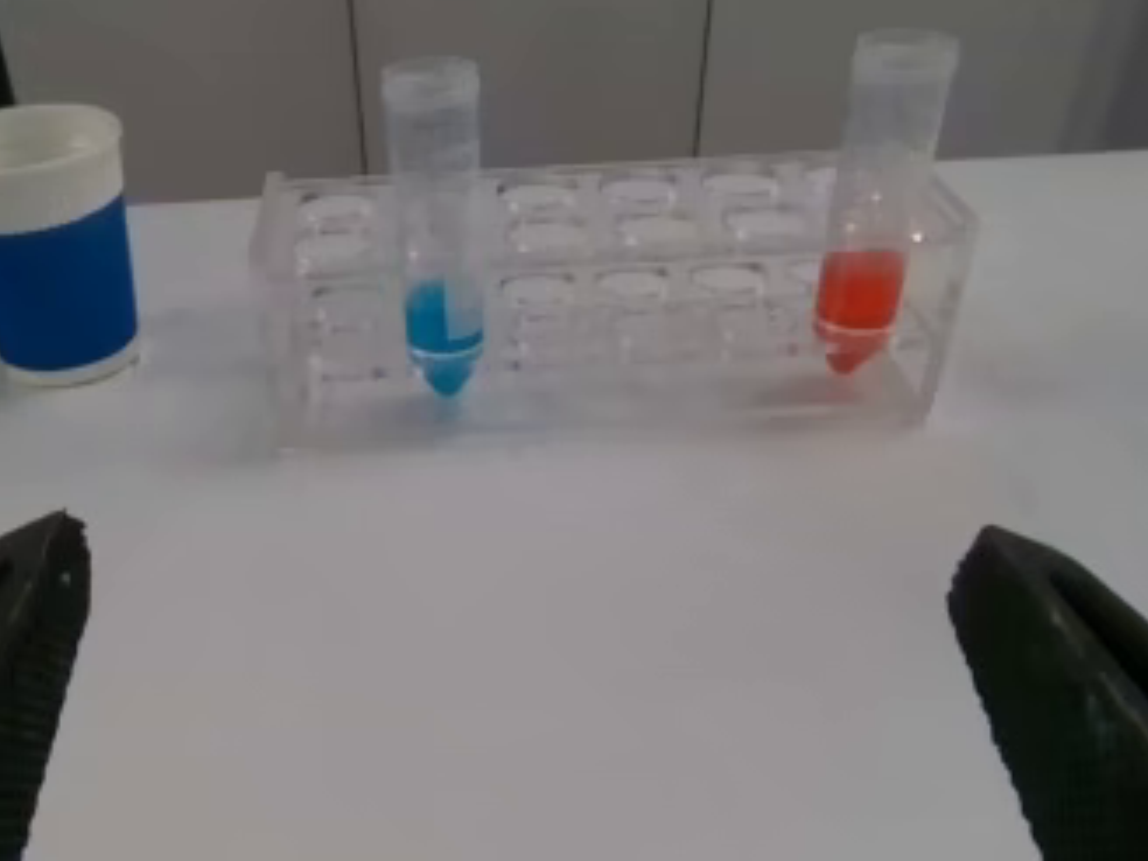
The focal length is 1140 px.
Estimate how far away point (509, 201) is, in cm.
40.7
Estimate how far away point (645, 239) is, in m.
0.385
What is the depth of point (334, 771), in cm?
30.0
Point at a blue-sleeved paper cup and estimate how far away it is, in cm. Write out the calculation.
Position in the image: (19, 204)
Edge pixels: (12, 110), (34, 382)
Size in pixels = √((34 − 12)² + (382 − 110)²) = 273 px
True size ≈ 10.6 cm
Distance = focal length × true size ÷ size in pixels = 1140 × 10.6 ÷ 273 = 44.3 cm
